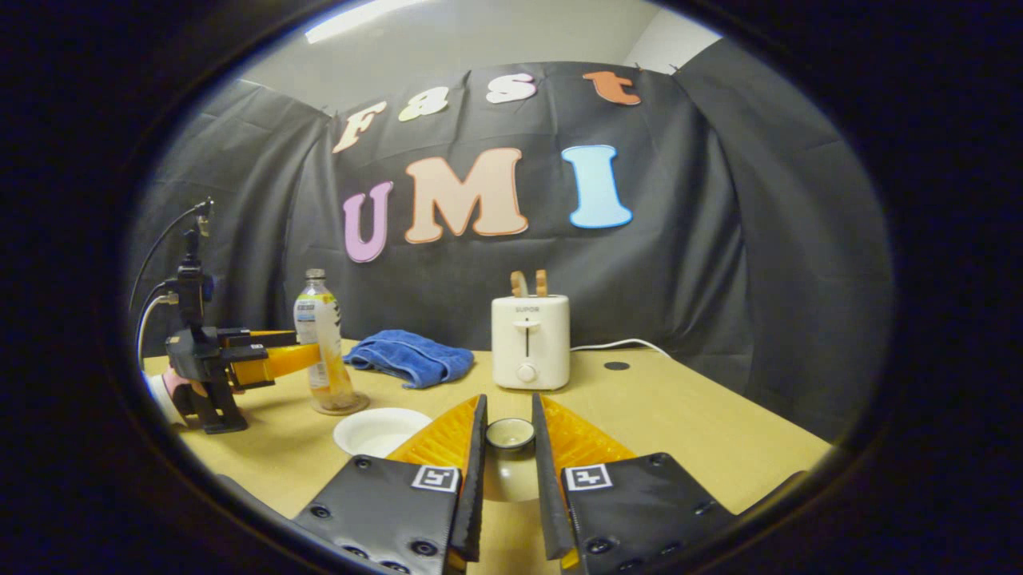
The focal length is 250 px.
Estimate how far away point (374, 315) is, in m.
0.824
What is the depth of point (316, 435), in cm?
19.3
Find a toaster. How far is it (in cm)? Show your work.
Pixel: (531, 343)
Edge pixels: (491, 342), (569, 342)
Size in the image = 569 - 491 = 78 px
Actual size ≈ 13.0 cm
Depth = focal length · actual size / size in the image = 250 · 13.0 / 78 = 41.7 cm
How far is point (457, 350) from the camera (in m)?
0.560
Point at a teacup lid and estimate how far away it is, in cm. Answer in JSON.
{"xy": [510, 435], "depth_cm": 11.7}
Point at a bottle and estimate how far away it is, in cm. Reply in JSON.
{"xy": [324, 343], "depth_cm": 26.5}
